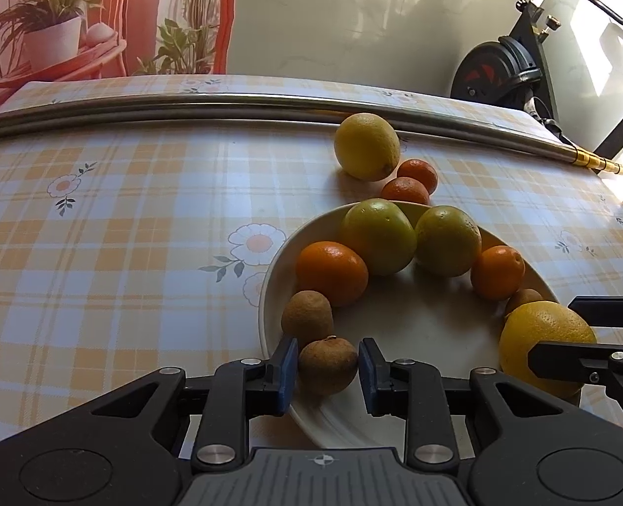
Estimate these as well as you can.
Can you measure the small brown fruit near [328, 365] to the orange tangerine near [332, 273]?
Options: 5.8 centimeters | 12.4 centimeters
5.8 centimeters
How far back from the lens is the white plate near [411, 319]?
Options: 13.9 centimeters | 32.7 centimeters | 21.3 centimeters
21.3 centimeters
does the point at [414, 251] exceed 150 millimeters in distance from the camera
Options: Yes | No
Yes
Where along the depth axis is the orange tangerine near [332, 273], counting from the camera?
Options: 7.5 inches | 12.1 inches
7.5 inches
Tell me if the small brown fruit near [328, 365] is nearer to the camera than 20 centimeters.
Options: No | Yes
Yes
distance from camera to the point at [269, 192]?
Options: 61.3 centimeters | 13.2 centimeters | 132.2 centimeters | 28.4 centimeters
28.4 centimeters
